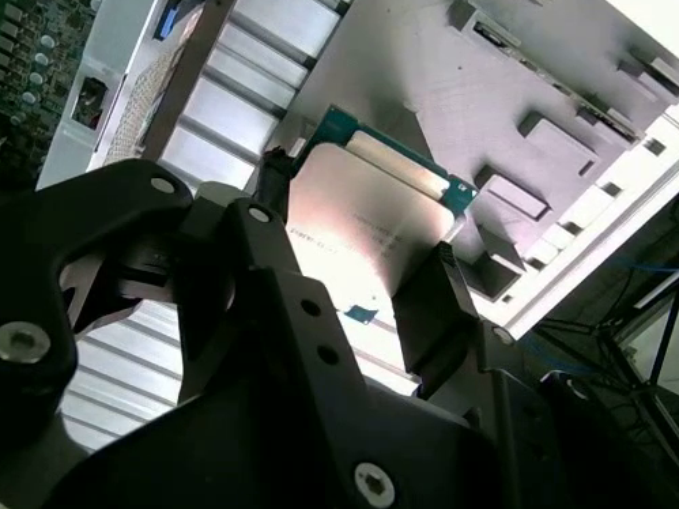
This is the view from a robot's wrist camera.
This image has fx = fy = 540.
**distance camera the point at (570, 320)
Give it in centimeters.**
157.3

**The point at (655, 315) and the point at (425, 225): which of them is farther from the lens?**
point at (655, 315)

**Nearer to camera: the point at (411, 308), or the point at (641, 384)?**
point at (411, 308)

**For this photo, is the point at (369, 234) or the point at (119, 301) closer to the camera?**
point at (119, 301)

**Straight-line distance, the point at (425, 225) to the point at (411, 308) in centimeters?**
2.4

